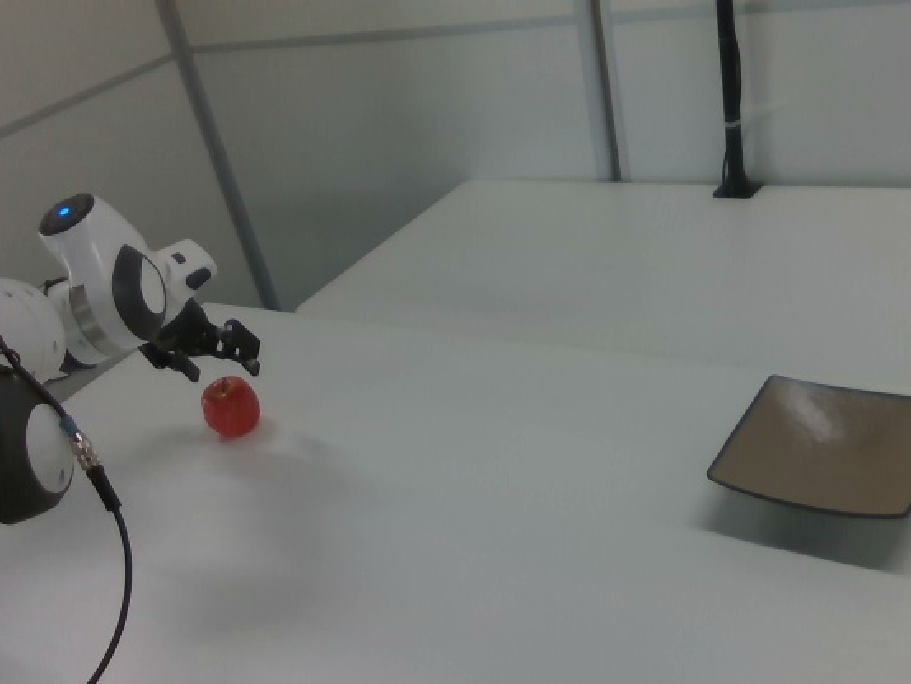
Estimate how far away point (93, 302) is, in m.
1.076
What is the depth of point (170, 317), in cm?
122.7
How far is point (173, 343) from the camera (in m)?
1.267
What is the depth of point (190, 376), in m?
1.388
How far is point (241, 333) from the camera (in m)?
1.314
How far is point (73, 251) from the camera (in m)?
1.088
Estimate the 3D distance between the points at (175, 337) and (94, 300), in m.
0.186
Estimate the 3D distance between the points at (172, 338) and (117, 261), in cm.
17.3
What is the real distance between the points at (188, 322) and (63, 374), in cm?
18.2
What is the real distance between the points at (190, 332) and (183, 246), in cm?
10.7
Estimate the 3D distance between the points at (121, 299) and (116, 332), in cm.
3.7
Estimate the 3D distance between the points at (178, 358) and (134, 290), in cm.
25.7
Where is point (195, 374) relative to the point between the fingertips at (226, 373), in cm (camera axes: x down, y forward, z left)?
0.2, 0.3, 4.5
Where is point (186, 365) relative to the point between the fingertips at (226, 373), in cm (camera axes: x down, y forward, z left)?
-1.1, -1.4, 5.0
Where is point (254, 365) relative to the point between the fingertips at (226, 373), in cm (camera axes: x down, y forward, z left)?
-1.0, -3.3, -4.8
